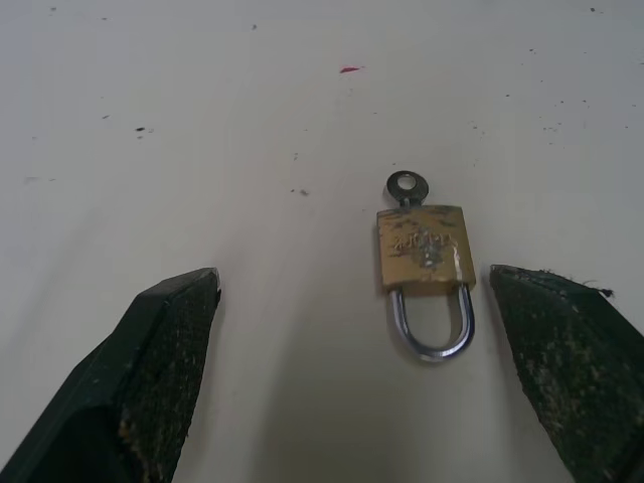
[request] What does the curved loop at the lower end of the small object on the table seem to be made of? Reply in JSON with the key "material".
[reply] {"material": "metal"}
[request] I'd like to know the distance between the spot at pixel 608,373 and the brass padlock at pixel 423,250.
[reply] 4.7 centimetres
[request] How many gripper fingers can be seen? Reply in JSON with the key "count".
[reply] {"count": 2}
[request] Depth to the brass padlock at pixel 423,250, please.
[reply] 10.0 centimetres
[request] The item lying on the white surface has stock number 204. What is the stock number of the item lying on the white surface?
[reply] Stock number 204
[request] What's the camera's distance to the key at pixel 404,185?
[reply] 11.9 centimetres
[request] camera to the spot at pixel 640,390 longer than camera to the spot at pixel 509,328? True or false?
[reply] false
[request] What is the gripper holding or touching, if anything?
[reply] The gripper doesn't appear to be holding anything; its jaws are open.
